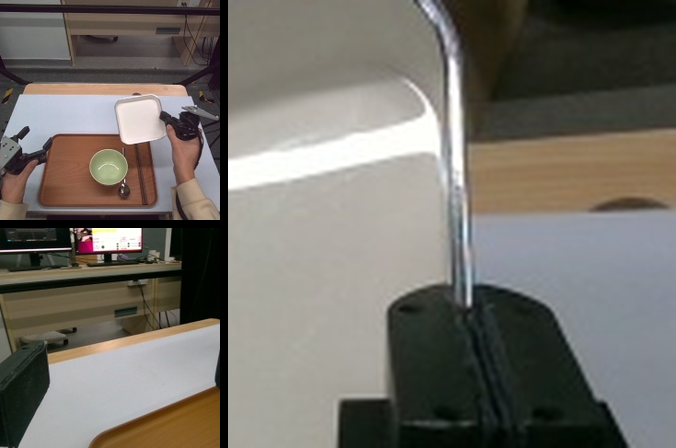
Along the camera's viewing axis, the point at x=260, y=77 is 0.203 m out.
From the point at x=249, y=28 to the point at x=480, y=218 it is 0.228 m.
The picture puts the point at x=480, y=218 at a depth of 0.410 m.
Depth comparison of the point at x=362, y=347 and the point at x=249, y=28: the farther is the point at x=249, y=28.
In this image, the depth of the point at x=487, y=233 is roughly 0.399 m.
